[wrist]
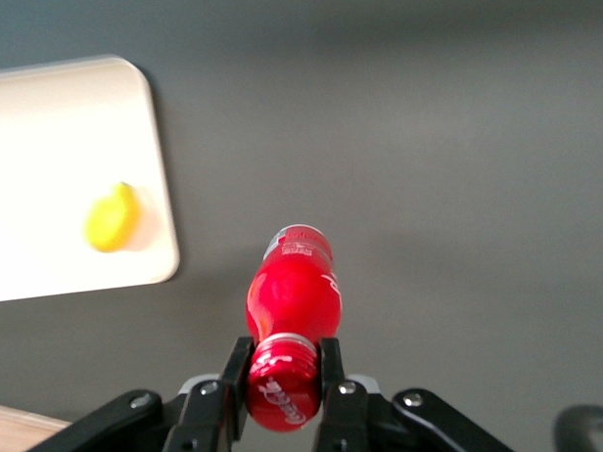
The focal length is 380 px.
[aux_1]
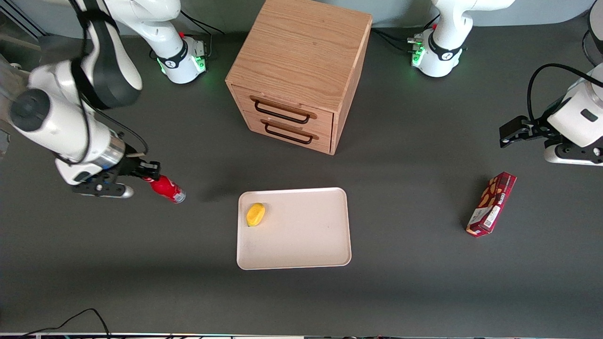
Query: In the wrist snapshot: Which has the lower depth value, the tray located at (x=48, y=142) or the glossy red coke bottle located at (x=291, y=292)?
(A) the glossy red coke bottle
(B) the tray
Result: A
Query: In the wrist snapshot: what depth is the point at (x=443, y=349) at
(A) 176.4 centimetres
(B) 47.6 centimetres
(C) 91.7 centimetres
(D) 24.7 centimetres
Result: B
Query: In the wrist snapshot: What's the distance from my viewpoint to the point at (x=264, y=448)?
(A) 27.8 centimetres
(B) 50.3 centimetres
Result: B
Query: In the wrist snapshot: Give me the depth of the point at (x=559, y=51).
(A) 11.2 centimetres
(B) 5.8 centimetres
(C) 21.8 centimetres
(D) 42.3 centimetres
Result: D
